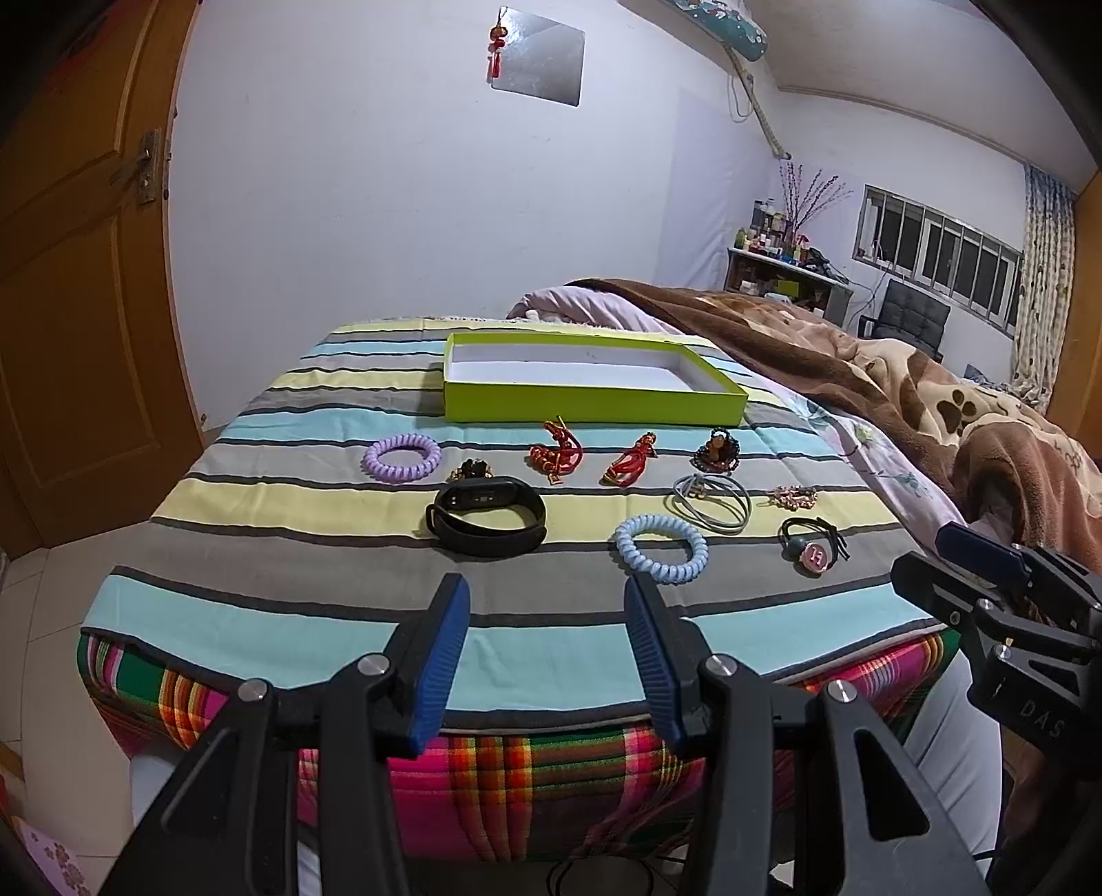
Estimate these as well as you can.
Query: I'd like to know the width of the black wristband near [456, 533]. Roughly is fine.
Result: roughly 7 cm
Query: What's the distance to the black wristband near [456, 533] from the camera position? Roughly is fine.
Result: roughly 21 cm
